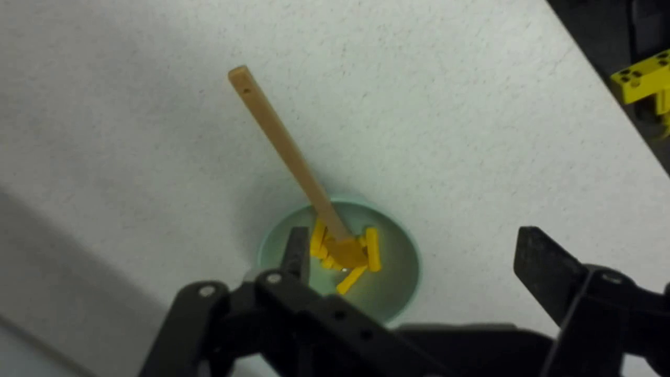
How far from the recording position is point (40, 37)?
389 mm

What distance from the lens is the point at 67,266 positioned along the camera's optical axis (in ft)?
1.690

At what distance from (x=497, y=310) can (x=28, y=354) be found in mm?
637

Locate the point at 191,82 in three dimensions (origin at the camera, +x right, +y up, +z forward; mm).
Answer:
(-151, 111, 400)

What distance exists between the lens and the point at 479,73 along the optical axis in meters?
0.378

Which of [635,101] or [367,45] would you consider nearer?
[367,45]

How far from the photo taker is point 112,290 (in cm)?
52.8

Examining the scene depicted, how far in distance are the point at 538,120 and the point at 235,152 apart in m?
0.323

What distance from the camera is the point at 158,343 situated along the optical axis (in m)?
0.089

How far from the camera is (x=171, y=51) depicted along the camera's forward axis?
0.388m

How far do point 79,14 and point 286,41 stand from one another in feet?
0.669

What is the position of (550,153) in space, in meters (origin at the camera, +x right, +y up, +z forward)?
(0.226, 0.038, 0.405)

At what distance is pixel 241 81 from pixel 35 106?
33.0 centimetres

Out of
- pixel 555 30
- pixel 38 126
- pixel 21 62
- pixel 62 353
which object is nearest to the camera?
pixel 555 30

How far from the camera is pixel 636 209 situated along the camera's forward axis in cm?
42.3

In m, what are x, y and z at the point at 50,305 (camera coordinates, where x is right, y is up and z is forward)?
(-0.405, -0.165, 0.546)

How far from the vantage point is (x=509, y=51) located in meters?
0.369

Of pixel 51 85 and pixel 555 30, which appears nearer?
pixel 555 30

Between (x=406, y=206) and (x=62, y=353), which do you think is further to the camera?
(x=62, y=353)

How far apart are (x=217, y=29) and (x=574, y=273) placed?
0.368 m

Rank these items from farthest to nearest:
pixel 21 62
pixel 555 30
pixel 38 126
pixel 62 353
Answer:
pixel 62 353 → pixel 38 126 → pixel 21 62 → pixel 555 30

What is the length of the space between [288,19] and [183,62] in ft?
0.383

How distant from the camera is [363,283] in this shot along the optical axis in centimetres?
47.2
